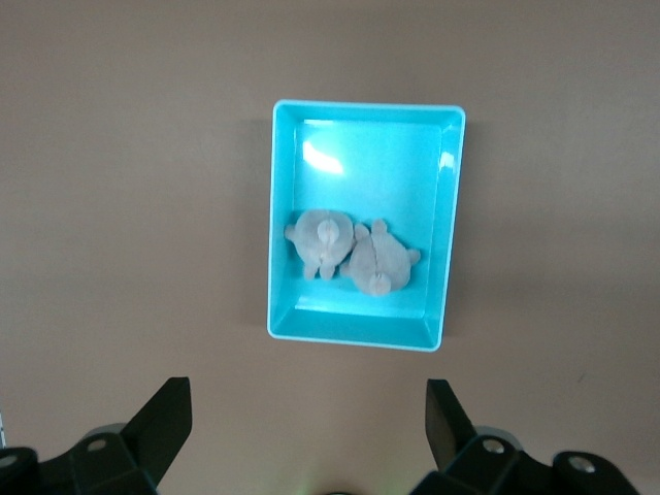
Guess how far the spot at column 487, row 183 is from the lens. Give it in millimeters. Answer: Around 597 mm.
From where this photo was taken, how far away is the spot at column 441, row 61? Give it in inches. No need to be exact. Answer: Around 22 in.
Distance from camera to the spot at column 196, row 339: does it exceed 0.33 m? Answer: Yes.
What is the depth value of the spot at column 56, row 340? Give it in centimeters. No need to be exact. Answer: Around 71 cm.
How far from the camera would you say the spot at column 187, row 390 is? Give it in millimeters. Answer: Around 149 mm.
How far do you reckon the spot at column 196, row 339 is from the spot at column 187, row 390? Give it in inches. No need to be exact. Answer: Around 23 in.
